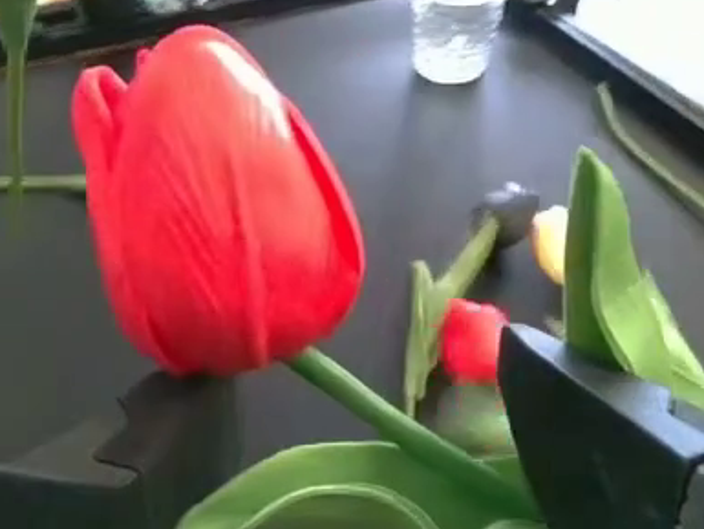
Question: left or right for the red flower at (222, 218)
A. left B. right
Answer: A.

